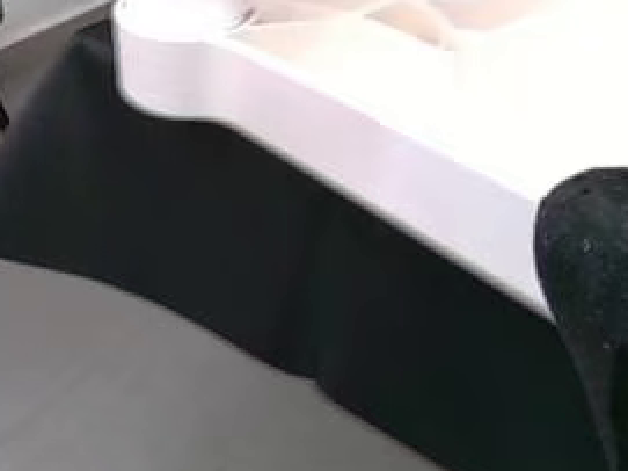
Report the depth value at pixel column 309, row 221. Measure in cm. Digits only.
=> 36.1
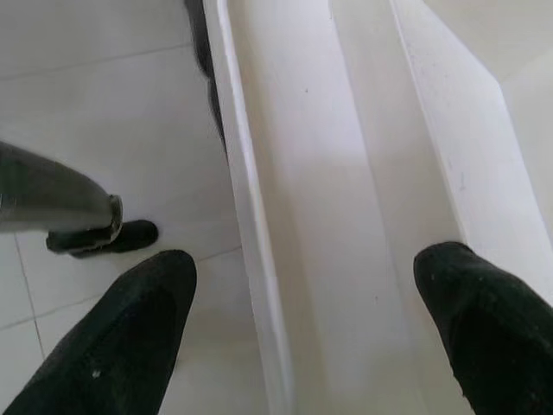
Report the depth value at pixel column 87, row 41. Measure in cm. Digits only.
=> 86.2
